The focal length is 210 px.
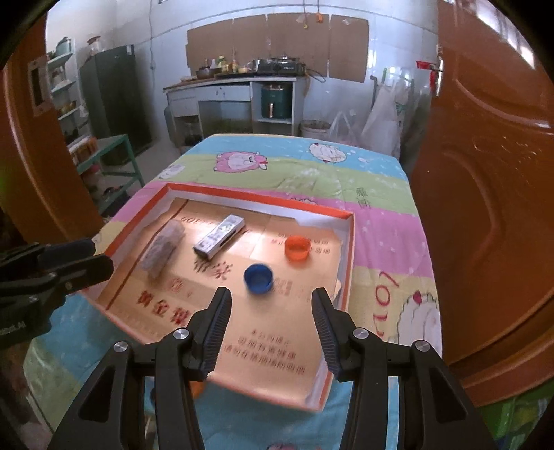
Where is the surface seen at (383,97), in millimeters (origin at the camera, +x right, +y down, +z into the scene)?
(708, -898, 1029)

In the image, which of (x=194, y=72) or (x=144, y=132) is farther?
(x=144, y=132)

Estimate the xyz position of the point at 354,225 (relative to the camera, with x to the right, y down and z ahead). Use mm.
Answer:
(97, -14, 243)

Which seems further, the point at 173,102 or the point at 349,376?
the point at 173,102

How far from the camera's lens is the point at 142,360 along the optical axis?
0.061 metres

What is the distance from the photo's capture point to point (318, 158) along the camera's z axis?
44.0cm

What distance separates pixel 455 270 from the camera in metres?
0.440

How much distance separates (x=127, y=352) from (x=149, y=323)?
16.4cm

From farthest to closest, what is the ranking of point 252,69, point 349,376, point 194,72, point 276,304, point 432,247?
point 194,72 > point 252,69 > point 432,247 > point 276,304 > point 349,376

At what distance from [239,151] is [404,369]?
503 mm

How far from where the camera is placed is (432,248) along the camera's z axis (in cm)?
59.9

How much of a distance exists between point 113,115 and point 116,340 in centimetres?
260.8

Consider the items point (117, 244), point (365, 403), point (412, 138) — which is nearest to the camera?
point (365, 403)

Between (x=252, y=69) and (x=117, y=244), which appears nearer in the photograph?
(x=117, y=244)

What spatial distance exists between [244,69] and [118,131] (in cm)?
158.8

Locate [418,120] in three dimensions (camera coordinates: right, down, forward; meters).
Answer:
(0.979, -0.789, 1.038)

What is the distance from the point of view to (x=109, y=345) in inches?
6.60

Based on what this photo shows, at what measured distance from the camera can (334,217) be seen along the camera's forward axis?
0.271 meters

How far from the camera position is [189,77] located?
4.858 ft

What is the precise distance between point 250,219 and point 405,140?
141.9 centimetres

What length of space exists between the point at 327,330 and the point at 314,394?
0.109 m

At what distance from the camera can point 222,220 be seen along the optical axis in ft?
0.981

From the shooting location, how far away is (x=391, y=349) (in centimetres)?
6.8
